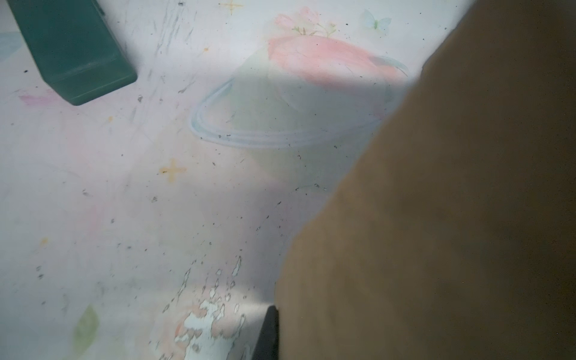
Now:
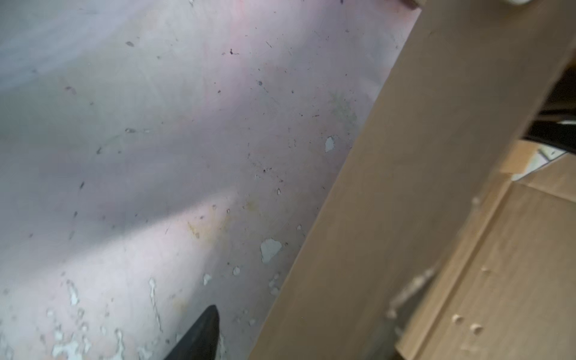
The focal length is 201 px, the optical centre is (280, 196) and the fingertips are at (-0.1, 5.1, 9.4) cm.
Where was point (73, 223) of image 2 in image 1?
[263, 222]
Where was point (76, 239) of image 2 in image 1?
[259, 231]
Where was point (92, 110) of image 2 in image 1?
[304, 169]
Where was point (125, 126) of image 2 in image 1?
[315, 182]
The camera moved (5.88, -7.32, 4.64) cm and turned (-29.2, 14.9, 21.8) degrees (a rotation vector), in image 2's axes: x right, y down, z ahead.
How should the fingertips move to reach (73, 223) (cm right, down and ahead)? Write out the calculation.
Same point in image 1: (263, 222)
Lens distortion: small
Corrected for the turn = (263, 222) rotated by (29.2, -14.9, -21.8) degrees = (197, 132)
Disparity in x = 197 − 73 = 124 px
Pixels from centre = 197 − 280 = -83 px
Depth = (focal length × move right − pixels from centre × move ahead) ÷ disparity = (201 × 5.88 − (-83) × 4.64) ÷ 124 = (1181.88 − (-385.12)) ÷ 124 = 1567 ÷ 124 = 12.6 cm
Right of the camera ≈ -12.9 cm
Down from the camera ≈ 1.5 cm
Offset = (right, down, depth) − fingertips = (-12.9, 1.5, 12.6) − (-0.1, 5.1, 9.4) = (-12.8, -3.6, 3.2) cm
If I closed now, would that point be between the fingertips? no
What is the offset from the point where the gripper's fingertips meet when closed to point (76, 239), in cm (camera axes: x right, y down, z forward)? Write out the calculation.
Same point in image 1: (259, 231)
Lens distortion: small
Corrected for the turn = (259, 231) rotated by (29.2, -14.9, -21.8) degrees = (197, 144)
Disparity in x = 197 − 76 = 121 px
Pixels from centre = 197 − 280 = -83 px
Depth = (focal length × move right − pixels from centre × move ahead) ÷ disparity = (201 × 5.88 − (-83) × 4.64) ÷ 121 = (1181.88 − (-385.12)) ÷ 121 = 1567 ÷ 121 = 13.0 cm
Right of the camera ≈ -13.2 cm
Down from the camera ≈ 2.5 cm
Offset = (right, down, depth) − fingertips = (-13.2, 2.5, 13.0) − (-0.1, 5.1, 9.4) = (-13.1, -2.6, 3.6) cm
If I closed now, would that point be between the fingertips? no
